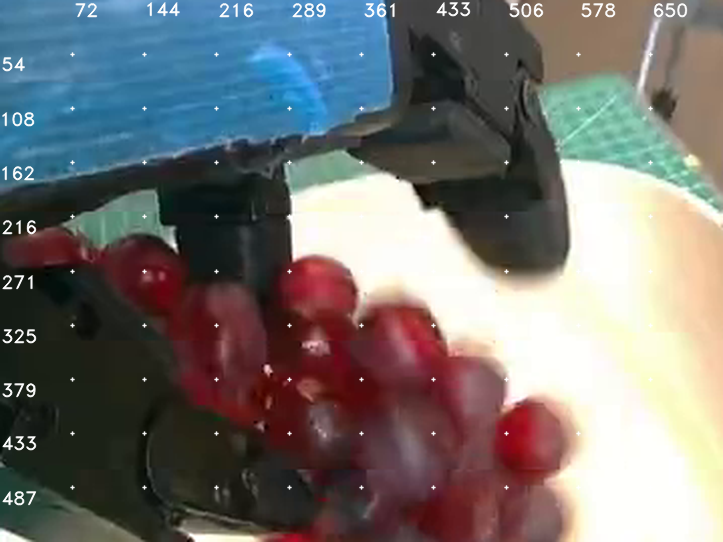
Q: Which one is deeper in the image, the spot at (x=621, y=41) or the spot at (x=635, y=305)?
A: spot at (x=621, y=41)
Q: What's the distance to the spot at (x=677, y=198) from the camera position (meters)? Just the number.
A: 0.264
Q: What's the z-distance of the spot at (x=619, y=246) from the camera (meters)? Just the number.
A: 0.282
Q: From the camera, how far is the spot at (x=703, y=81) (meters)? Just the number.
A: 1.637
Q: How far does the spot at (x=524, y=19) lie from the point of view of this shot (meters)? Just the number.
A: 1.904
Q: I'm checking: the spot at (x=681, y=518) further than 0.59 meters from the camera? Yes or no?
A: no
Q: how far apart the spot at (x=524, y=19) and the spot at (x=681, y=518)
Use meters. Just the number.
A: 1.825
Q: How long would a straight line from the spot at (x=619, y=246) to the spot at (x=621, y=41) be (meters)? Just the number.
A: 1.700
